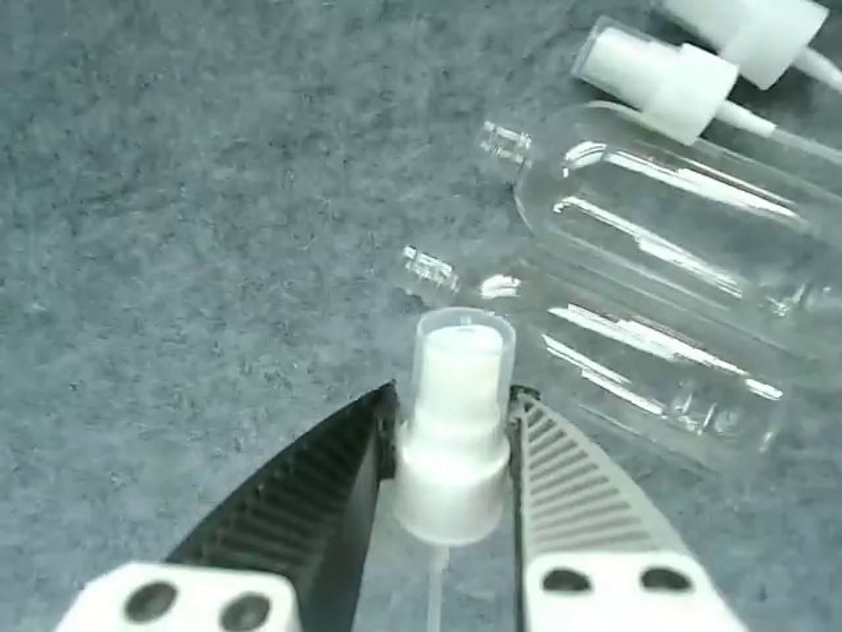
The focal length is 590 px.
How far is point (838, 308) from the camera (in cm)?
18.1
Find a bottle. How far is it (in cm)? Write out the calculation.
Pixel: (697, 227)
Edge pixels: (641, 293), (704, 141)
Size in the image = sqrt((704 - 641)^2 + (293 - 141)^2) = 165 px
Physical size ≈ 4.9 cm
Distance from the camera = focal length * physical size / size in the image = 590 * 4.9 / 165 = 17.5 cm
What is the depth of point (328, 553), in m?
0.088
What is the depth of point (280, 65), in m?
0.201
